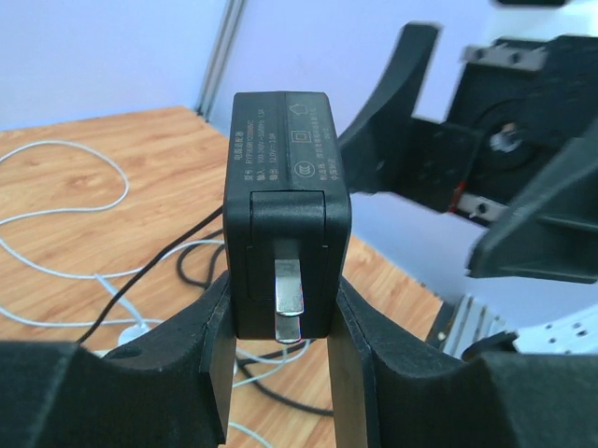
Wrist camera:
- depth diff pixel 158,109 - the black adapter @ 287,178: 76.8 centimetres
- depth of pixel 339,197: 9.3 centimetres
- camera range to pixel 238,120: 11.4 centimetres
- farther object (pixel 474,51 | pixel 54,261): pixel 54,261
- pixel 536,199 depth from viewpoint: 14.5 centimetres
